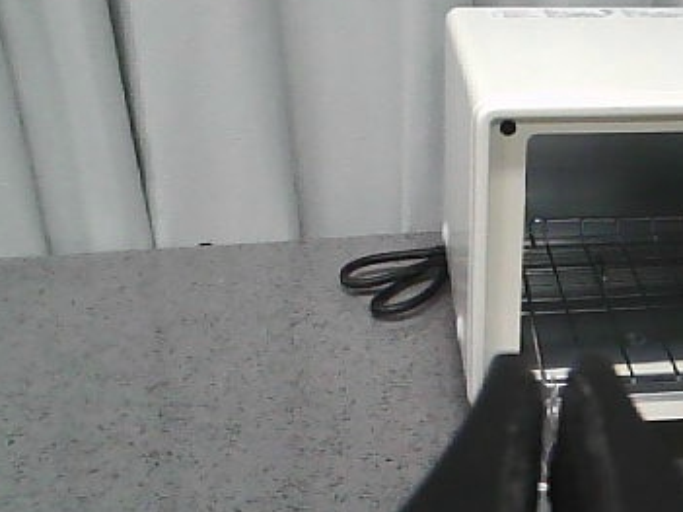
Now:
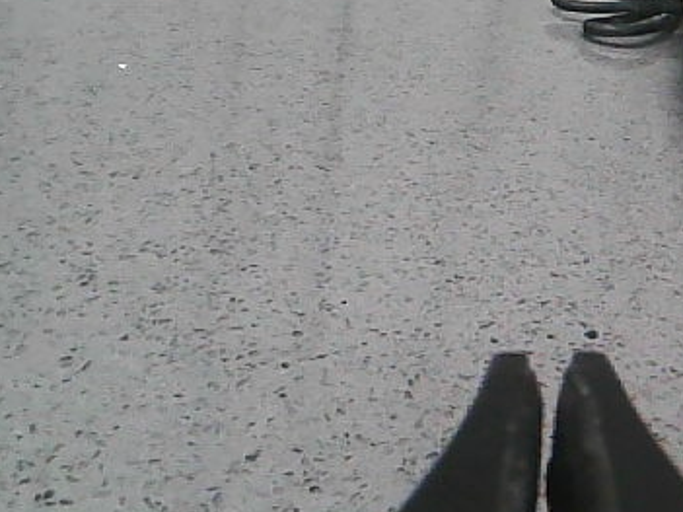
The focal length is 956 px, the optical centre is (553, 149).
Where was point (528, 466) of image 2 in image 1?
on the gripper
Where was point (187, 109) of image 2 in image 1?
out of view
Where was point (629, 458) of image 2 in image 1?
on the gripper
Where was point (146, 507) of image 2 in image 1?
out of view
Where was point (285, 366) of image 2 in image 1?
out of view
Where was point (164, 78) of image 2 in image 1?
[16, 509]
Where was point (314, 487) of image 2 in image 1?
out of view
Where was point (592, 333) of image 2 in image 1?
out of view
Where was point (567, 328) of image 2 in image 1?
out of view
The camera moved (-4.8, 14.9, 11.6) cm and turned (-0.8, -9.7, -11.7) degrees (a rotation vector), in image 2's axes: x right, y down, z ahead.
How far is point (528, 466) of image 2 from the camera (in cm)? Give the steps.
In image 1: it moves with the camera, so can't triangulate
Depth ≈ 8.6 cm
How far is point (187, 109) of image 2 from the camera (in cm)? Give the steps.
In image 1: out of view, so can't triangulate
Depth ≈ 37.6 cm
